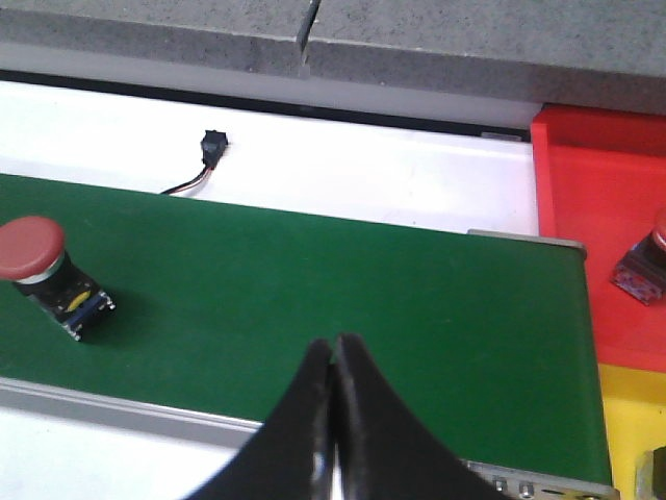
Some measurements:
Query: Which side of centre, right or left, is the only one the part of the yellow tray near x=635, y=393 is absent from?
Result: left
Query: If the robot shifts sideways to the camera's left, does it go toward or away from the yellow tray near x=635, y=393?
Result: away from
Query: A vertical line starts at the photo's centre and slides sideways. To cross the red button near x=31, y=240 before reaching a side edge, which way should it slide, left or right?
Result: left
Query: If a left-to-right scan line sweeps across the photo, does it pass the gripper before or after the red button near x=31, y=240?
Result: after
